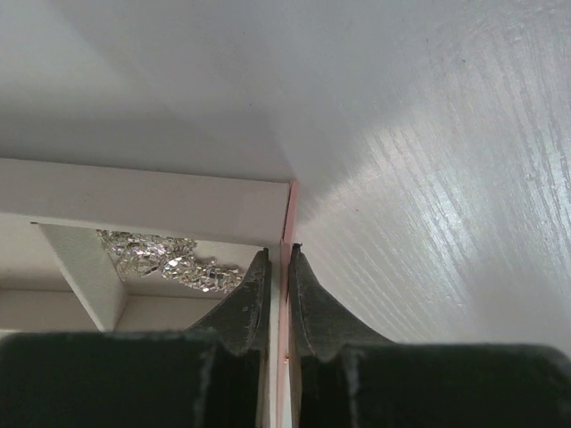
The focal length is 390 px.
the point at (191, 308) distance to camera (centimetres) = 19.1
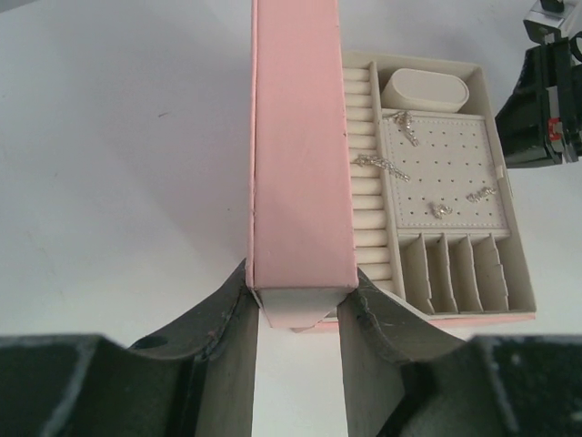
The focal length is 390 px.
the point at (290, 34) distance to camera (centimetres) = 12.8
